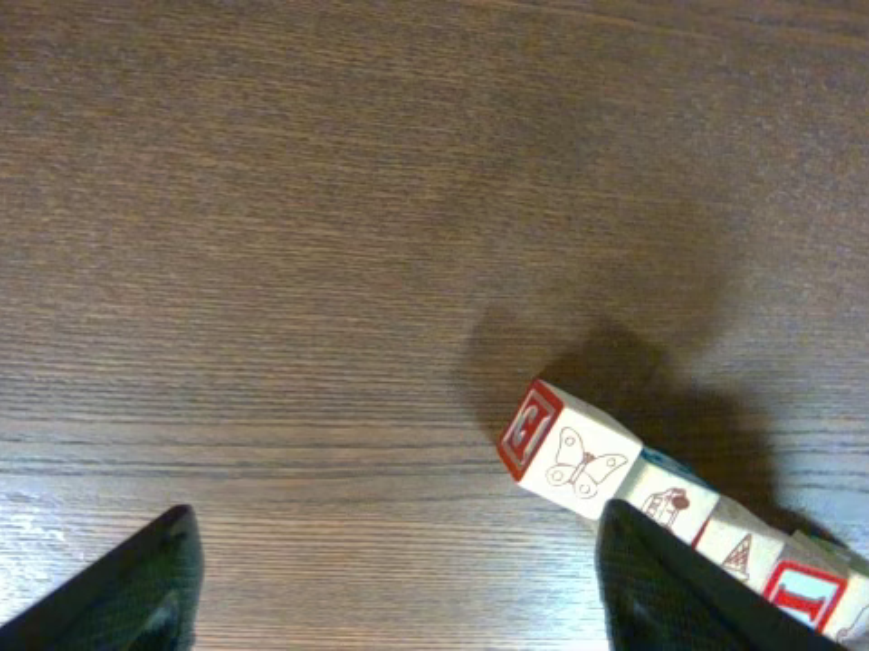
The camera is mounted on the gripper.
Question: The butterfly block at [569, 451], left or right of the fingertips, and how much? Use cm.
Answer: Roughly 5.2cm to the right for the butterfly block at [569, 451].

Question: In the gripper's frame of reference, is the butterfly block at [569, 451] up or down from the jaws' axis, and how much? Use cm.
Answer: For the arm to point straight at the butterfly block at [569, 451], its up/down shift in the tool frame is 4.2cm down.

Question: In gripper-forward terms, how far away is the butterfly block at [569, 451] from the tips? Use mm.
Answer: 76mm forward.

